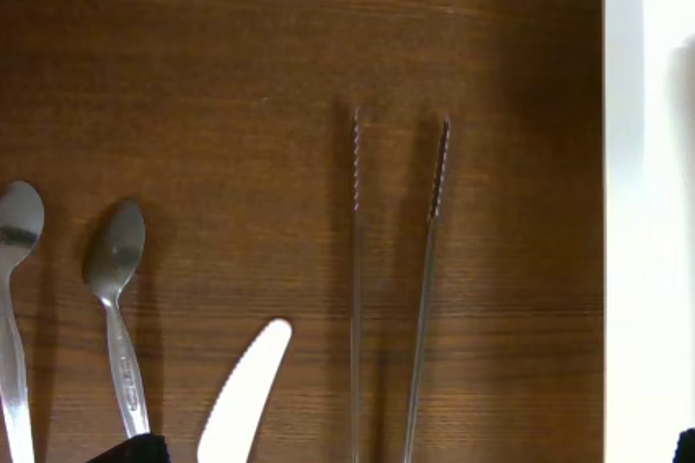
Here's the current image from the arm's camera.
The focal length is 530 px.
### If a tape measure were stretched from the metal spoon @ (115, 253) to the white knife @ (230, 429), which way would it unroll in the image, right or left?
right

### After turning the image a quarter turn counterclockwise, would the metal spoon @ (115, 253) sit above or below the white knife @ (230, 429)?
below

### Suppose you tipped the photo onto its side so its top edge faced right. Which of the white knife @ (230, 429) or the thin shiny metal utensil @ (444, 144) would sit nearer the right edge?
the thin shiny metal utensil

